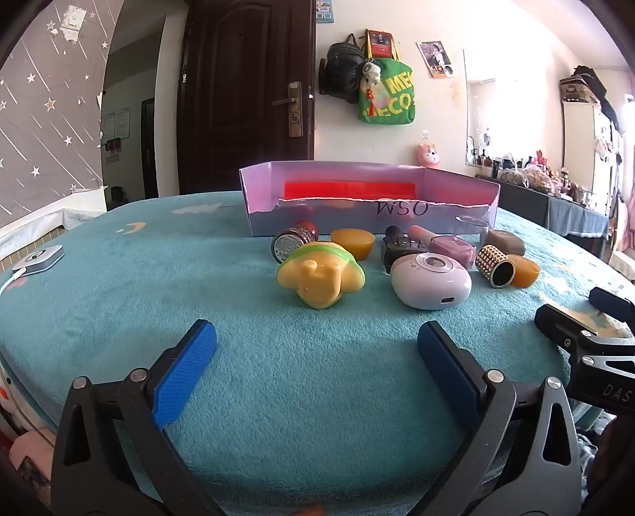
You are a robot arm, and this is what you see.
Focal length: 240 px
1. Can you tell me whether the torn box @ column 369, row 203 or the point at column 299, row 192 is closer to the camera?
torn box @ column 369, row 203
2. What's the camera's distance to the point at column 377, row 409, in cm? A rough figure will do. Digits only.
7
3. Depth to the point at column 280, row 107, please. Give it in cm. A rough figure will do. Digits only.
94
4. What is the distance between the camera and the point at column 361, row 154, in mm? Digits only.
1297
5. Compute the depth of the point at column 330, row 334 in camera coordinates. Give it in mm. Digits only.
115
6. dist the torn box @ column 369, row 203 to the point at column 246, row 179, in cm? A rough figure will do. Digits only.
12
